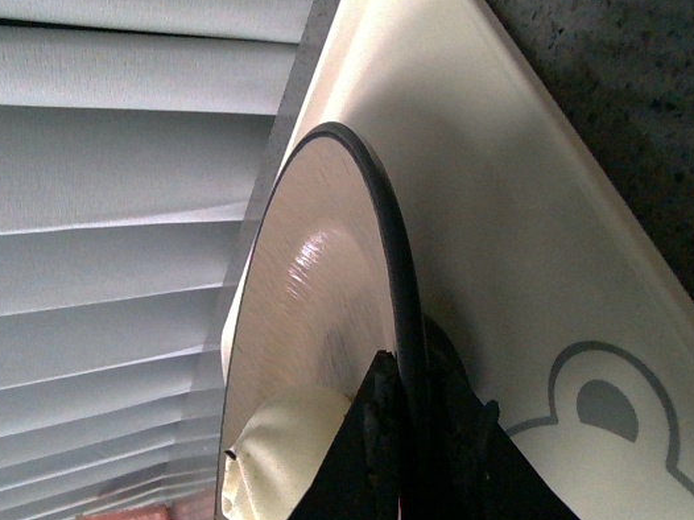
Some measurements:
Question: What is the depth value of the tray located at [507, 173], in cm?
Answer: 14.0

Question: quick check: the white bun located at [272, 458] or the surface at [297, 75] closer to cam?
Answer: white bun located at [272, 458]

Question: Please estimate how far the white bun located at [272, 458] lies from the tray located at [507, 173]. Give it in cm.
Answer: 9.8

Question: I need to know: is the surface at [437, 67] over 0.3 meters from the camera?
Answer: No.

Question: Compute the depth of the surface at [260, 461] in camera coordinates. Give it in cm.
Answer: 14.2

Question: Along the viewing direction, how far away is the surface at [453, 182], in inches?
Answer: 6.5

